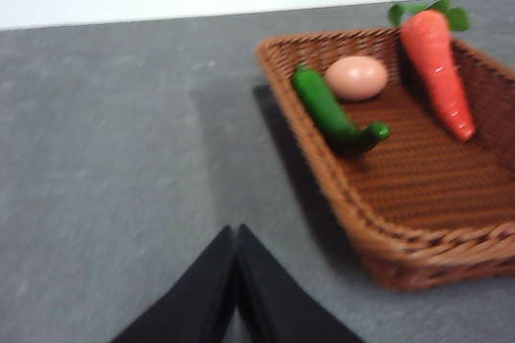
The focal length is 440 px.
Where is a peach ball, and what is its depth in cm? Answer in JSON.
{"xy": [355, 77], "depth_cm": 41.0}
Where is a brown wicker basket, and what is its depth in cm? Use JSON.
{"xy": [423, 190], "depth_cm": 31.6}
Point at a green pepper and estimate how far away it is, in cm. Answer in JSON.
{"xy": [331, 110], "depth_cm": 36.6}
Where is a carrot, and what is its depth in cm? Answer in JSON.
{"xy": [437, 68], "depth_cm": 39.3}
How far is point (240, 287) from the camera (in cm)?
10.9
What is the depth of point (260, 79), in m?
0.509
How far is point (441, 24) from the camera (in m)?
0.415
